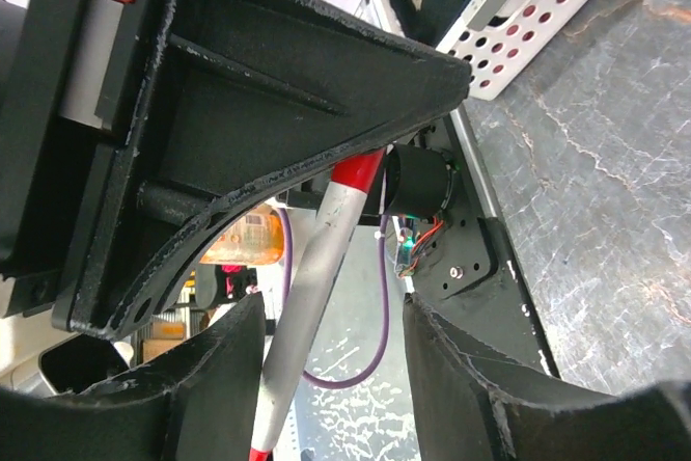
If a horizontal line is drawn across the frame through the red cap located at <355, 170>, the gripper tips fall below it.
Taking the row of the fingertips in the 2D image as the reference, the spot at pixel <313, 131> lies above it.
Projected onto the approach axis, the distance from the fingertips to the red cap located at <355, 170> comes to 2 cm.
